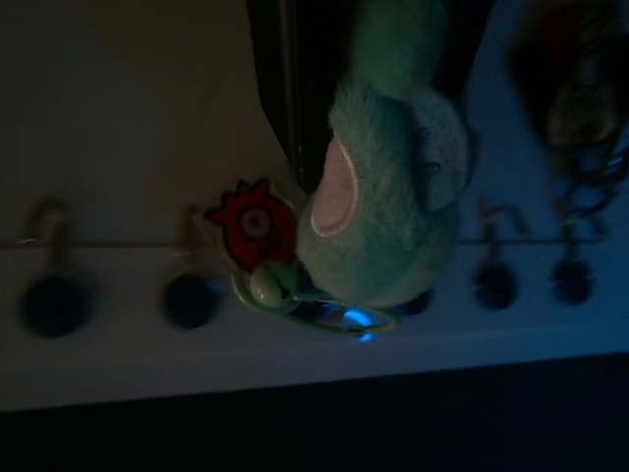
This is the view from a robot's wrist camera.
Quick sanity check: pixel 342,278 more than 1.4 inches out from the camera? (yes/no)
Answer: Yes
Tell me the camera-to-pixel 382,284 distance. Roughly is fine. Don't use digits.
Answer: Three inches
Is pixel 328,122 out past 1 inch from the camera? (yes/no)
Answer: Yes
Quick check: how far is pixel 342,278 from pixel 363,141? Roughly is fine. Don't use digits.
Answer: One inch
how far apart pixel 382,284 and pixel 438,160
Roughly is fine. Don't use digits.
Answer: One inch
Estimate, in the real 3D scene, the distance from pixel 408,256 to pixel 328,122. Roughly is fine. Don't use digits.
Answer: One inch
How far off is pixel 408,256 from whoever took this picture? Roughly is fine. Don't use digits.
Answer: Three inches
